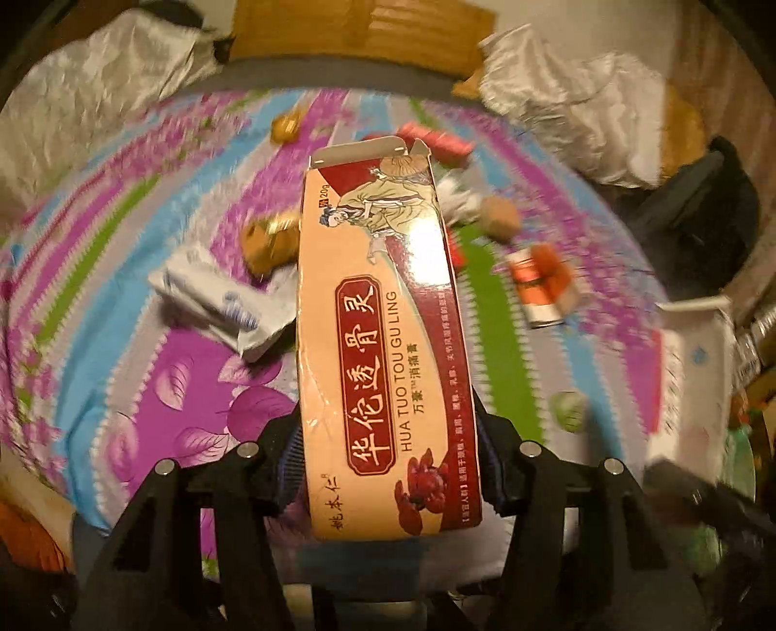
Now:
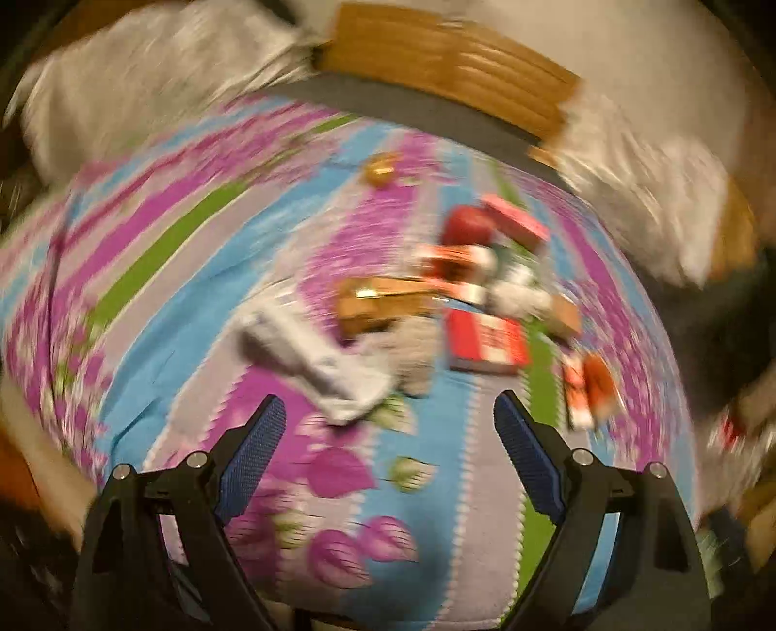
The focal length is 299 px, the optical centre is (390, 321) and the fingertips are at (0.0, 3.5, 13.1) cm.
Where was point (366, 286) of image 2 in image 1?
[272, 222]
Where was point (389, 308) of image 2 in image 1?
[297, 238]
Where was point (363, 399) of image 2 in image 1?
[272, 329]
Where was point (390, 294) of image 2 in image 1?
[296, 223]
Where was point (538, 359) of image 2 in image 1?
[478, 262]
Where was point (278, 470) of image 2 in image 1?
[206, 423]
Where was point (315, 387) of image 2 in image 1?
[227, 330]
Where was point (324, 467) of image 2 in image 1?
[246, 410]
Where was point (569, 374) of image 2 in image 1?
[518, 273]
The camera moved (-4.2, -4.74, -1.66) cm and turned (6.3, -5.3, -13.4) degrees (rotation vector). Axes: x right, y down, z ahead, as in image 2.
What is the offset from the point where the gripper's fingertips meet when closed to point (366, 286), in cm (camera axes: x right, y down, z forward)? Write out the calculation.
In image 1: (272, 222)
Lens distortion: too large to triangulate
Estimated depth ≈ 26.7 cm
Right of the camera = (x - centre x) · depth / focal length = (366 - 390) · 26.7 / 299 = -2.1 cm
Down from the camera = (y - centre y) · depth / focal length = (286 - 321) · 26.7 / 299 = -3.1 cm
Offset = (right, down, depth) - fingertips = (-2.1, -3.1, 26.7) - (0.0, 3.5, 13.1) = (-2.1, -6.6, 13.6) cm
Between the fingers? no
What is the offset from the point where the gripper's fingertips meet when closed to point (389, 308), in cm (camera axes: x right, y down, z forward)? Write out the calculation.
In image 1: (297, 238)
Lens distortion: too large to triangulate
Estimated depth ≈ 26.0 cm
Right of the camera = (x - centre x) · depth / focal length = (389 - 390) · 26.0 / 299 = -0.1 cm
Down from the camera = (y - centre y) · depth / focal length = (308 - 321) · 26.0 / 299 = -1.1 cm
Offset = (right, down, depth) - fingertips = (-0.1, -1.1, 26.0) - (0.0, 3.5, 13.1) = (-0.1, -4.6, 12.9) cm
Between the fingers? no
